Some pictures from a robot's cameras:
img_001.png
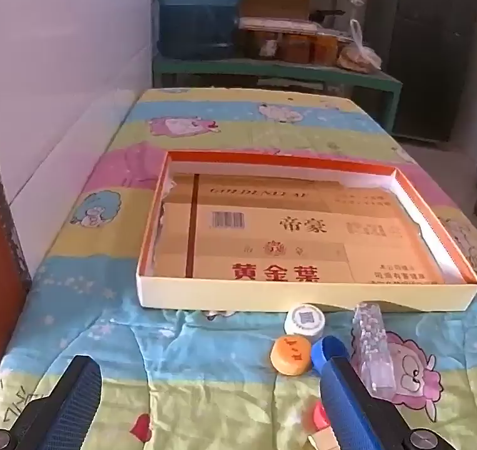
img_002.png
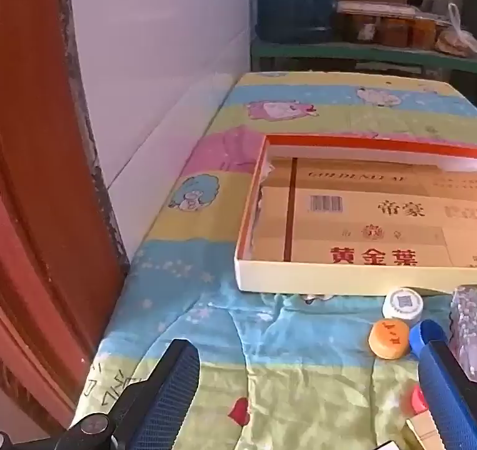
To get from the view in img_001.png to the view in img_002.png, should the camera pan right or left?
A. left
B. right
A

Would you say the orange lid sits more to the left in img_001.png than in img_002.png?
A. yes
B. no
A

